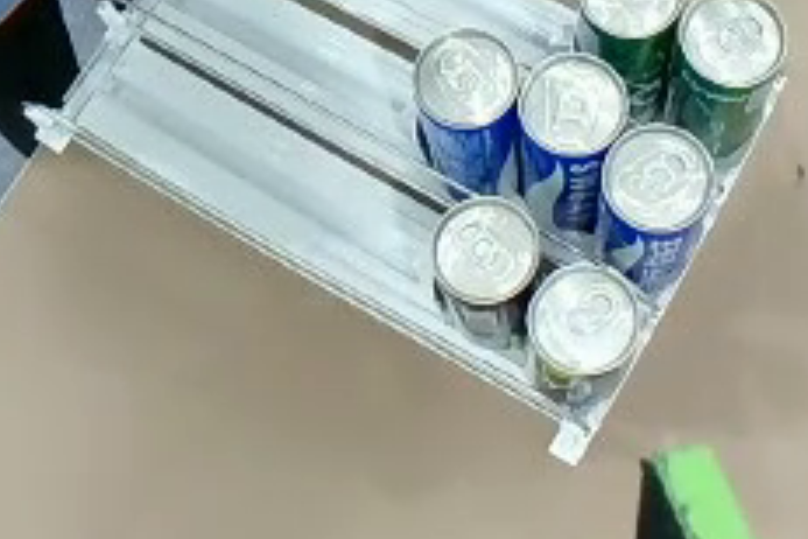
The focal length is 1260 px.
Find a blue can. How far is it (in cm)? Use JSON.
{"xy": [466, 71], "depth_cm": 59.2}
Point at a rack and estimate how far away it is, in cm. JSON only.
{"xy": [243, 89], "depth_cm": 75.7}
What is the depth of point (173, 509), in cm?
67.7
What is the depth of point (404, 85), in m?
0.74
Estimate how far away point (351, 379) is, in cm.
68.7
